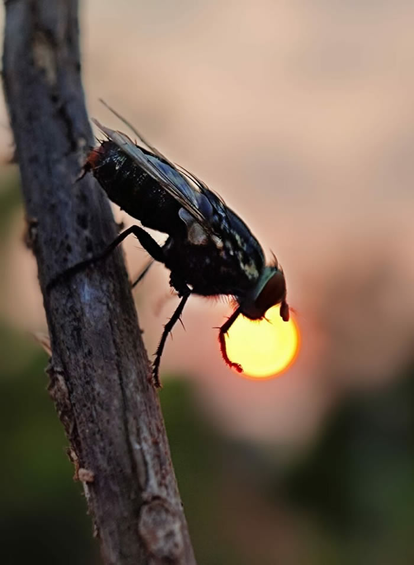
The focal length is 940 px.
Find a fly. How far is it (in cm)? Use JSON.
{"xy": [189, 231], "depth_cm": 4.1}
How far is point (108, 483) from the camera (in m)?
0.031
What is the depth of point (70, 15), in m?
0.039
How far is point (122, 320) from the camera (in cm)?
3.4
